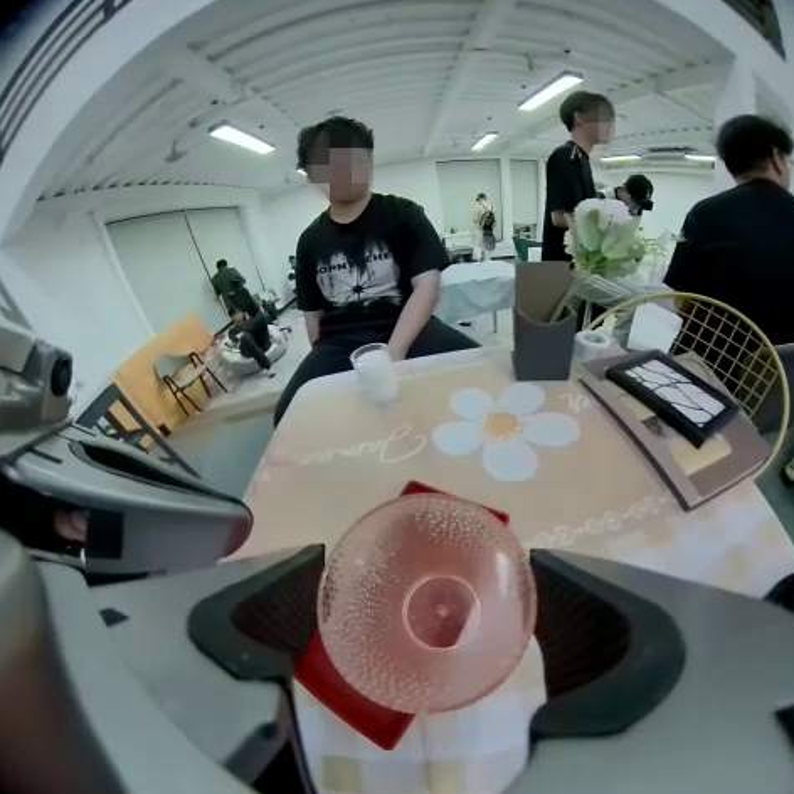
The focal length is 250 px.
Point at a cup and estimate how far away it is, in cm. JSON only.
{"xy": [374, 367], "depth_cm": 34.3}
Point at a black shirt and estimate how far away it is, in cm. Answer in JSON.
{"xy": [355, 268], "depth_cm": 68.4}
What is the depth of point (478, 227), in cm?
377.6
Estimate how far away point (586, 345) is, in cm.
37.3
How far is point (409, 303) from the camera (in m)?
0.73
